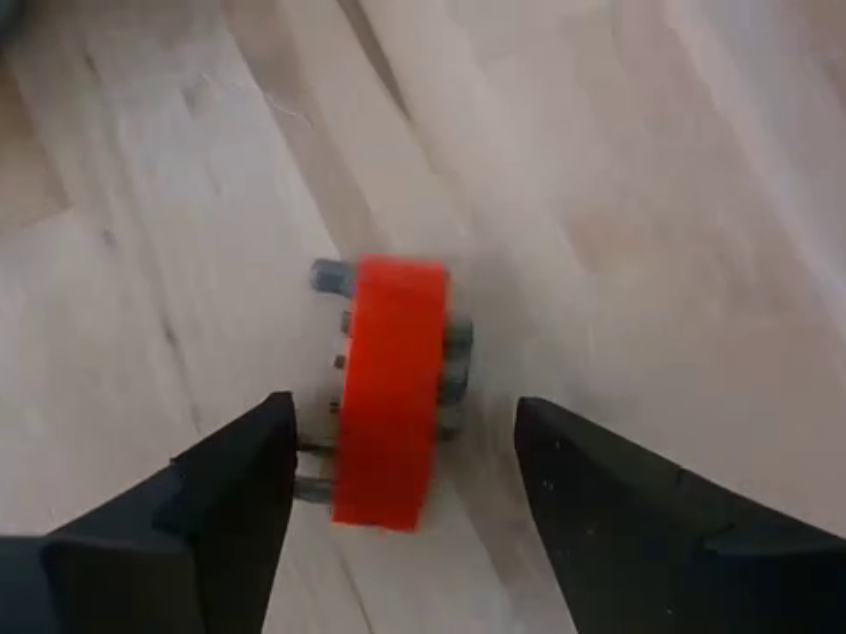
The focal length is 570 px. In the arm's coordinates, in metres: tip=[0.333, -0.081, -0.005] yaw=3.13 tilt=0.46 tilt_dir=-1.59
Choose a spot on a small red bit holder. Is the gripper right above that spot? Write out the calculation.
Small red bit holder: pixel (390, 391)
Going straight down, the gripper lands at: (415, 421)
Error right in the image ≈ -0.005 m
Error up in the image ≈ 0.005 m
Image right, in the arm's axes = (cos(yaw), sin(yaw)) = (cos(3.13), sin(3.13)) = (-1.000, 0.012)
Image up, in the arm's axes = (-sin(yaw), cos(yaw)) = (-0.012, -1.000)
Move = error right × image right + error up × image up = -0.005 × (-1.000, 0.012) + 0.005 × (-0.012, -1.000) = (0.005, -0.005) m
Target = tip + move = (0.333, -0.081) + (0.005, -0.005) = (0.338, -0.086) m
Distance to move = √(0.005² + (-0.005)²) = 0.007 m
Lined up (within 0.02 m)? 0.007 < 0.02, so yes
